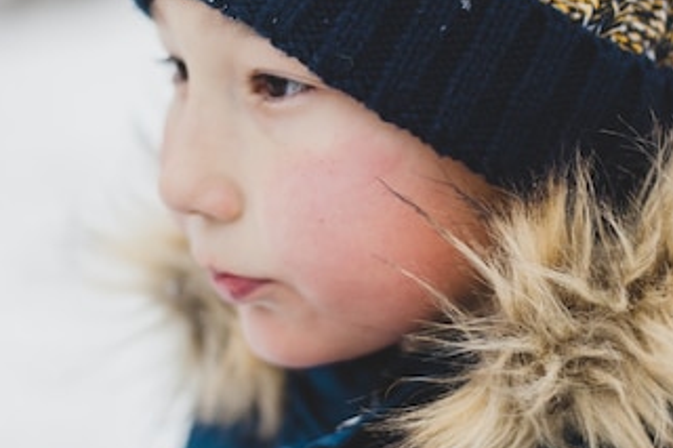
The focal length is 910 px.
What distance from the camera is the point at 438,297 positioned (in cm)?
98

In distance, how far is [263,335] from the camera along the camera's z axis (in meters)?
1.07

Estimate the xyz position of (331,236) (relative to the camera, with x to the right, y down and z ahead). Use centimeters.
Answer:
(-1, 1, 97)

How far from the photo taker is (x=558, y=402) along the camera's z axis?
37.0 inches

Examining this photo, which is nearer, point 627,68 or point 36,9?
point 627,68

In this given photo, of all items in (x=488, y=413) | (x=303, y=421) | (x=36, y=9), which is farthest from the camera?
(x=36, y=9)

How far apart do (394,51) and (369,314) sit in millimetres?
289

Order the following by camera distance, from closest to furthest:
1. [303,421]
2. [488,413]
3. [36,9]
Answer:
[488,413] → [303,421] → [36,9]

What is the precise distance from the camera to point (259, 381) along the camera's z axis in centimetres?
132

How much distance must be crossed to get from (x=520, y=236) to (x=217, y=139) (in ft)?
1.11

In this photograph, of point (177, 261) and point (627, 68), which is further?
point (177, 261)

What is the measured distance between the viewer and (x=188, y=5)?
1.01 meters

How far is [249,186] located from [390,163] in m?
0.15

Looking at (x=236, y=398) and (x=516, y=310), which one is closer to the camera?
(x=516, y=310)

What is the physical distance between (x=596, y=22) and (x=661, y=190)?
19cm

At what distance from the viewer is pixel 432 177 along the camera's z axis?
3.28 feet

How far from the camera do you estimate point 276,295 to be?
3.41 feet

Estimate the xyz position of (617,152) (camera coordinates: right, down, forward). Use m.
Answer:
(0.32, -0.08, 1.05)

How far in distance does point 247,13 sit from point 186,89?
0.14 m

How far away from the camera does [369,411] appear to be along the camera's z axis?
102 cm

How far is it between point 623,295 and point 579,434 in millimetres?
149

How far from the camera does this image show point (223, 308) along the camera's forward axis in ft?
4.46

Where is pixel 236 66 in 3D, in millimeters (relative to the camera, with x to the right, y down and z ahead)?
(-110, -173, 986)
